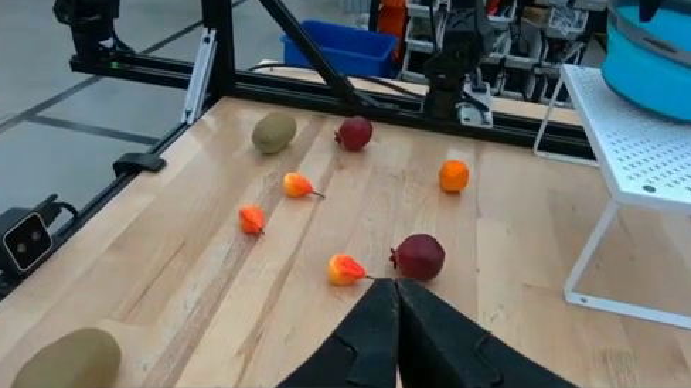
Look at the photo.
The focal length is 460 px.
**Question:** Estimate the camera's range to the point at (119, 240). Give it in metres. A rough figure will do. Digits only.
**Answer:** 0.47

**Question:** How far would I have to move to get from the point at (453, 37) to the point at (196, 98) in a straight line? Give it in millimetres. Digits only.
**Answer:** 389

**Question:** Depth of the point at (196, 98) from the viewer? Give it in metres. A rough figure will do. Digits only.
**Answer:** 0.70

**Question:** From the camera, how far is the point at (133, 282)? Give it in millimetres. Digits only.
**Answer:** 425

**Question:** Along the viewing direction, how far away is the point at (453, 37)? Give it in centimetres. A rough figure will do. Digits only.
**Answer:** 66

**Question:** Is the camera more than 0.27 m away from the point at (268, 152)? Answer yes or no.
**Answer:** Yes

